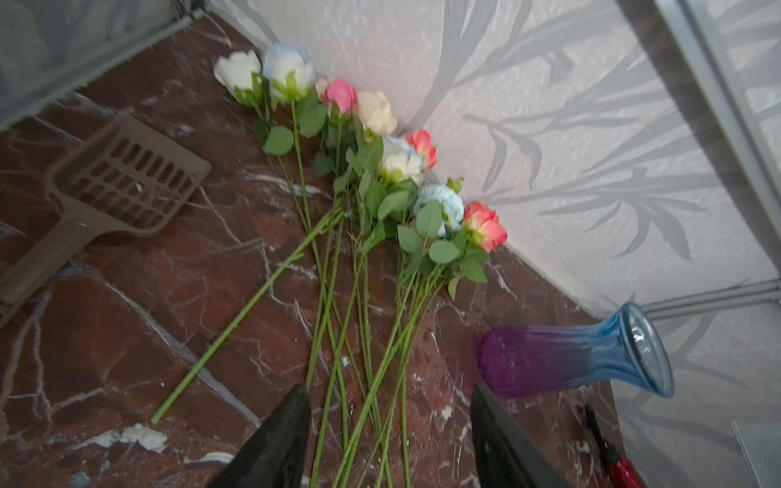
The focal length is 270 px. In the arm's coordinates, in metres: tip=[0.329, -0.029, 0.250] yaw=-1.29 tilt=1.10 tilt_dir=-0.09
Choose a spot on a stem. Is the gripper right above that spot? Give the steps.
Stem: at (321, 226)
Spot straight below the gripper: (241, 408)
Offset right in the image ≈ 0.046 m
Offset up in the image ≈ 0.196 m
Image right, in the arm's axes = (cos(yaw), sin(yaw)) = (cos(-1.29), sin(-1.29)) = (0.277, -0.961)
Image up, in the arm's axes = (-sin(yaw), cos(yaw)) = (0.961, 0.277)
Move = offset right × image right + offset up × image up = 0.046 × (0.277, -0.961) + 0.196 × (0.961, 0.277) = (0.201, 0.010) m
New position = tip + move = (0.329, -0.029) + (0.201, 0.010) = (0.530, -0.019) m
Length of the move = √(0.201² + 0.010²) = 0.201 m
Lined up (within 0.02 m)? 0.201 ≥ 0.02, so no
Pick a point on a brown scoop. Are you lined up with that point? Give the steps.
Brown scoop: at (128, 177)
Spot straight below the gripper: (241, 408)
Offset right in the image ≈ -0.150 m
Offset up in the image ≈ 0.191 m
Image right, in the arm's axes = (cos(yaw), sin(yaw)) = (cos(-1.29), sin(-1.29)) = (0.277, -0.961)
Image up, in the arm's axes = (-sin(yaw), cos(yaw)) = (0.961, 0.277)
Move = offset right × image right + offset up × image up = -0.150 × (0.277, -0.961) + 0.191 × (0.961, 0.277) = (0.142, 0.197) m
New position = tip + move = (0.329, -0.029) + (0.142, 0.197) = (0.471, 0.168) m
Length of the move = √(0.142² + 0.197²) = 0.243 m
Lined up (within 0.02 m)? 0.243 ≥ 0.02, so no
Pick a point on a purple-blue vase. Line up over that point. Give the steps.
Purple-blue vase: at (533, 360)
Spot straight below the gripper: (241, 408)
Offset right in the image ≈ 0.356 m
Offset up in the image ≈ 0.054 m
Image right, in the arm's axes = (cos(yaw), sin(yaw)) = (cos(-1.29), sin(-1.29)) = (0.277, -0.961)
Image up, in the arm's axes = (-sin(yaw), cos(yaw)) = (0.961, 0.277)
Move = offset right × image right + offset up × image up = 0.356 × (0.277, -0.961) + 0.054 × (0.961, 0.277) = (0.151, -0.327) m
New position = tip + move = (0.329, -0.029) + (0.151, -0.327) = (0.480, -0.356) m
Length of the move = √(0.151² + (-0.327)²) = 0.360 m
Already lined up (within 0.02 m)? 0.360 ≥ 0.02, so no
